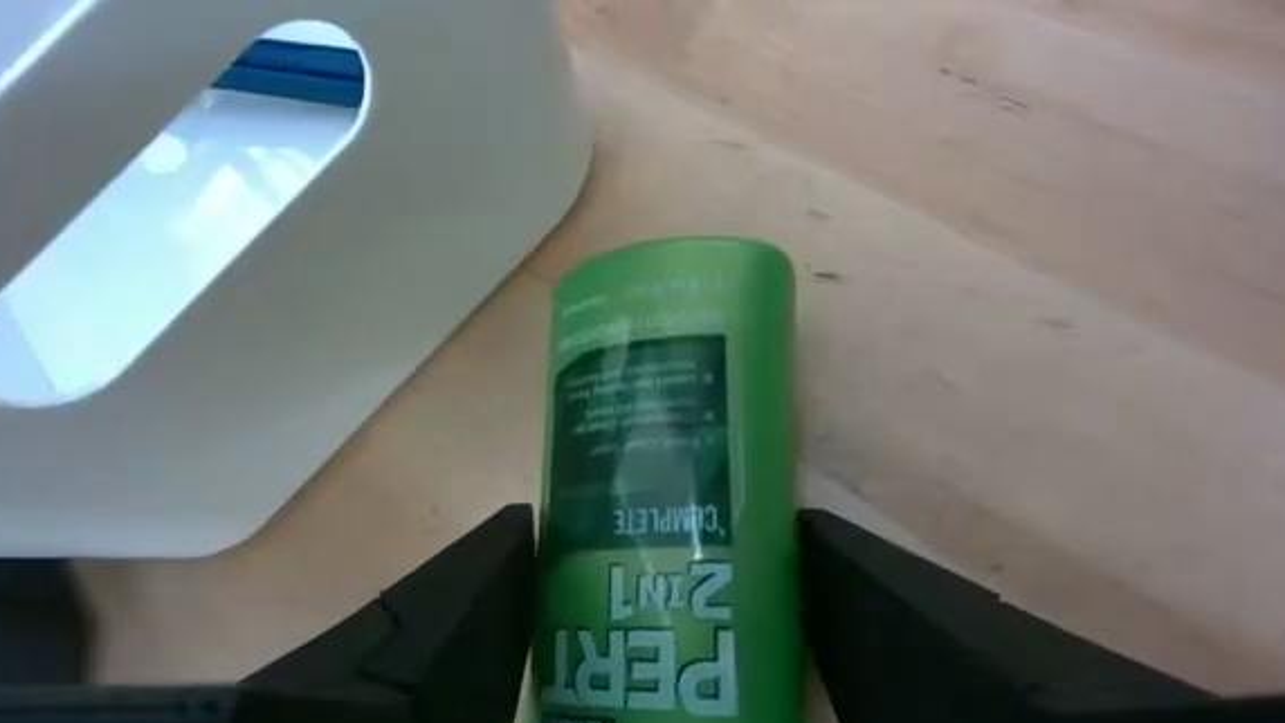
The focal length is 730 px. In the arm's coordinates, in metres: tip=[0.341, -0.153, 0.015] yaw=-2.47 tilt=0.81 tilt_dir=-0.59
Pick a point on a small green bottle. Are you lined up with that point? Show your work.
Small green bottle: pixel (663, 429)
Where the gripper would land if lowered straight down: (668, 537)
Offset right in the image ≈ 0.004 m
Offset up in the image ≈ 0.010 m
Image right, in the arm's axes = (cos(yaw), sin(yaw)) = (cos(-2.47), sin(-2.47)) = (-0.783, -0.622)
Image up, in the arm's axes = (-sin(yaw), cos(yaw)) = (0.622, -0.783)
Move = offset right × image right + offset up × image up = 0.004 × (-0.783, -0.622) + 0.010 × (0.622, -0.783) = (0.003, -0.010) m
Goal = tip + move = (0.341, -0.153) + (0.003, -0.010) = (0.344, -0.163) m
Distance to move = √(0.003² + (-0.010)²) = 0.010 m
Lined up (within 0.02 m)? 0.010 < 0.02, so yes
